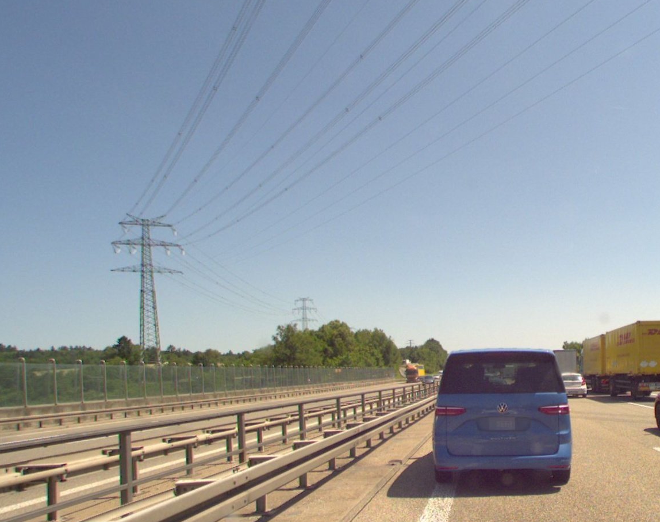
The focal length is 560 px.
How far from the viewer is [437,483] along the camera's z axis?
23.6ft

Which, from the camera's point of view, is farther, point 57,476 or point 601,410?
point 601,410

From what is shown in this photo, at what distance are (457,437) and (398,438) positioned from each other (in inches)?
228

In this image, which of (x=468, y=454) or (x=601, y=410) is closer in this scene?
(x=468, y=454)

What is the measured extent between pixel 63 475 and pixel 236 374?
5052 cm

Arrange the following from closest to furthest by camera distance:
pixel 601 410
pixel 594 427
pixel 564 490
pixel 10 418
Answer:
pixel 564 490
pixel 594 427
pixel 10 418
pixel 601 410

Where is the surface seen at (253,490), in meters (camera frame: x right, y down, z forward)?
(-0.64, 1.94, 4.90)

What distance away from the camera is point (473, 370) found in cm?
730

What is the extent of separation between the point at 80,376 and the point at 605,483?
118ft

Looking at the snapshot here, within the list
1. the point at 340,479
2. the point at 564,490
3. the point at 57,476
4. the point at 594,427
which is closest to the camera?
the point at 564,490

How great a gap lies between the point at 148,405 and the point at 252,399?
17129 millimetres

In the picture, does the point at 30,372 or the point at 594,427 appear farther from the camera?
the point at 30,372

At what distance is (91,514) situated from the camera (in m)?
6.69

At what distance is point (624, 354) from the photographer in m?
27.4

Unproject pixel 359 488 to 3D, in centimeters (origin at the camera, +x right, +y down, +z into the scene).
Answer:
(36, 284, 694)

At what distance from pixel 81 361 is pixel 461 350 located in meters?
34.7

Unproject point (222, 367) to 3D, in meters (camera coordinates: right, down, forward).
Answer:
(-9.21, 9.74, 54.45)

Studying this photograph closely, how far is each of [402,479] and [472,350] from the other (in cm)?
218

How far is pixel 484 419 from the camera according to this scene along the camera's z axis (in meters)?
6.68

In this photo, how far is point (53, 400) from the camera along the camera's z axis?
3522 centimetres

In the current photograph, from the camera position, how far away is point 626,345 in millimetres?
26700

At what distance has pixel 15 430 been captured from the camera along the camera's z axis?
15.5 m

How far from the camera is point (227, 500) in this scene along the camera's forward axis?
4.50m
